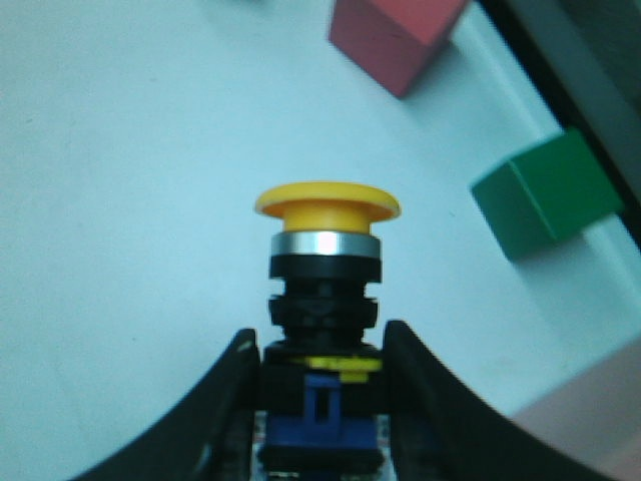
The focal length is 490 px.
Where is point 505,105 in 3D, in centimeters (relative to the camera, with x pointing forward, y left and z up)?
(32.3, -12.2, 8.0)

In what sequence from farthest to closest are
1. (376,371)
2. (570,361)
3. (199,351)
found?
1. (570,361)
2. (199,351)
3. (376,371)

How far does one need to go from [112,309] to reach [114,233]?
41 mm

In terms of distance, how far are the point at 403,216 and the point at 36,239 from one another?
0.20 meters

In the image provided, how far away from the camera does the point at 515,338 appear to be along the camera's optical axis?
0.29 m

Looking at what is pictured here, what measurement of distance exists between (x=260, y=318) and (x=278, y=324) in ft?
0.55

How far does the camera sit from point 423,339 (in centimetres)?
28.2

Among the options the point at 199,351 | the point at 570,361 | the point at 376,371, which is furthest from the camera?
the point at 570,361

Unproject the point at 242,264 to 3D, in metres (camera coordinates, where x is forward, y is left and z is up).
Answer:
(0.277, 0.042, -0.020)

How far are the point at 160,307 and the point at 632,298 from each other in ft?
0.93

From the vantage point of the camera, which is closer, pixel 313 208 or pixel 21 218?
pixel 313 208

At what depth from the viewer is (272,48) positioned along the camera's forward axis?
1.015ft

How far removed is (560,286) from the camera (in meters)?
0.30

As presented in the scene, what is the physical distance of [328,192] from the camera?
0.339 ft

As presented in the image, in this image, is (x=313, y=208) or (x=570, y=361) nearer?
(x=313, y=208)

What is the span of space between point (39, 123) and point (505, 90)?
0.28 meters

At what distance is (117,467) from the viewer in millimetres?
65

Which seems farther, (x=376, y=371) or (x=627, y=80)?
(x=627, y=80)

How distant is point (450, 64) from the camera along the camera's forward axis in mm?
325

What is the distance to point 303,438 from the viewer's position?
0.231 feet

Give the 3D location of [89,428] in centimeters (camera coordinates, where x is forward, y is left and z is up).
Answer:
(24.7, 11.3, -9.9)

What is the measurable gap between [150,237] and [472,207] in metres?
0.19

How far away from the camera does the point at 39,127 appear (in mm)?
278
